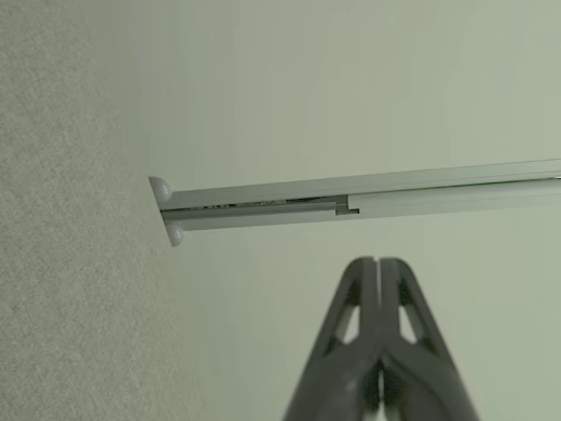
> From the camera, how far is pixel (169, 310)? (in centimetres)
40.4 cm.
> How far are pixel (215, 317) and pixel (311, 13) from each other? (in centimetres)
49.7 cm.
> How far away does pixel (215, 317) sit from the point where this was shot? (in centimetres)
89.0 cm.
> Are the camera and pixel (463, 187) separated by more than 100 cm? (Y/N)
N.
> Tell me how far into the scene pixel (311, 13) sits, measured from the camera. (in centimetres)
65.4 cm.
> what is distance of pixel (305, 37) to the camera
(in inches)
26.3 in.
